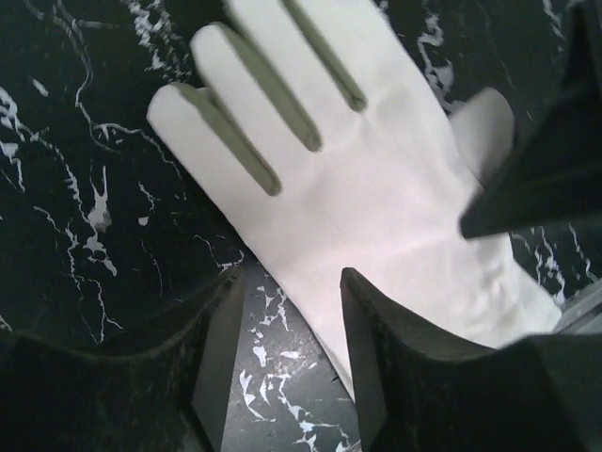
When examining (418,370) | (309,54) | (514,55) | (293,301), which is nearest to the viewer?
(418,370)

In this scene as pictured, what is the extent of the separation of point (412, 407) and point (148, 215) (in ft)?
0.649

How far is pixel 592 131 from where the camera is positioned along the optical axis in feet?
0.558

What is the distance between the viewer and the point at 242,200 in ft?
0.702

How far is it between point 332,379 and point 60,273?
0.595 ft

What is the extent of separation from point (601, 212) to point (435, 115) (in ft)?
0.306

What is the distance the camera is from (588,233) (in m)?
0.296

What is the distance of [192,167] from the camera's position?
0.204 m

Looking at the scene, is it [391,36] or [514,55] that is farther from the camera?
[514,55]

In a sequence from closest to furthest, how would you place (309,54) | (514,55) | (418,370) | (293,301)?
(418,370)
(309,54)
(293,301)
(514,55)

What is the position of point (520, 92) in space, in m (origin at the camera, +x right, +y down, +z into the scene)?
(0.176, -0.106, 0.283)

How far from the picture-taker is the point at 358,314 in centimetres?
11.1

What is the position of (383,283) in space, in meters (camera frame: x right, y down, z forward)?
(0.055, 0.033, 0.225)

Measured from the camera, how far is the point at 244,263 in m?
0.235

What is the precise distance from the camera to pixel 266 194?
0.214 meters

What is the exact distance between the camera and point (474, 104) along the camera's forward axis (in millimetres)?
229

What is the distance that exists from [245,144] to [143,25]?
10.3 cm

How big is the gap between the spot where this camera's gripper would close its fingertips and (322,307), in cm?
8.6

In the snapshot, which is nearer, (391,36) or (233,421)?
(391,36)

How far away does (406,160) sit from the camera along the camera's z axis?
21.2 centimetres

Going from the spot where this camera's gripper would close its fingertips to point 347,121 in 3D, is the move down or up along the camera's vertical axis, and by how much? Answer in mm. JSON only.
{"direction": "up", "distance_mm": 80}

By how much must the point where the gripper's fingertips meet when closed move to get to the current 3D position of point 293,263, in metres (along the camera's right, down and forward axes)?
(0.001, 0.002, 0.075)

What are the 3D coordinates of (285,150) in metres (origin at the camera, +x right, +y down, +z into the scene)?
(-0.005, -0.045, 0.209)

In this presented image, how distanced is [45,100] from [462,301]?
0.273 m

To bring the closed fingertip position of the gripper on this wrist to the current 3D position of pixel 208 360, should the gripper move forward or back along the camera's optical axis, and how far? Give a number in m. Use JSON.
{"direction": "back", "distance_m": 0.057}

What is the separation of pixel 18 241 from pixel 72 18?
0.135 meters
